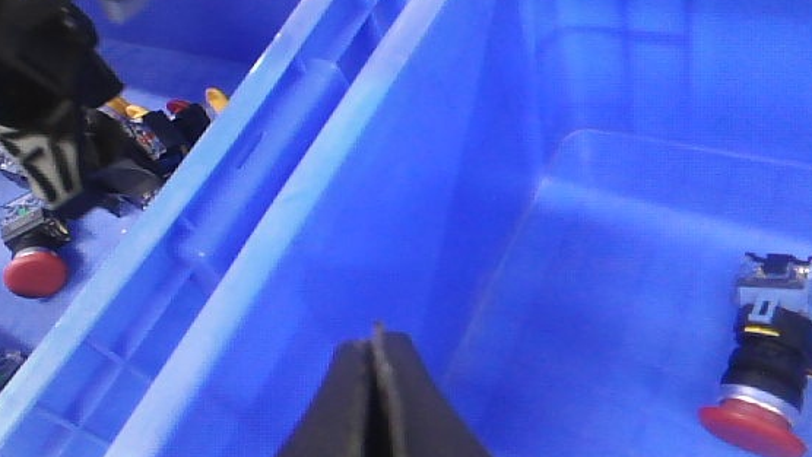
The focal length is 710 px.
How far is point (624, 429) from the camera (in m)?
0.30
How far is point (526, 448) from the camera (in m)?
0.31
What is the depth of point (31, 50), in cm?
32.1
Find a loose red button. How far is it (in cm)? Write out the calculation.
Location: (34, 272)
Opposite edges: (36, 247), (36, 298)
Span in pixels = 298 - 247 = 51 px
Real span ≈ 3.2 cm
Distance = focal length * real span / span in pixels = 710 * 3.2 / 51 = 44.5 cm
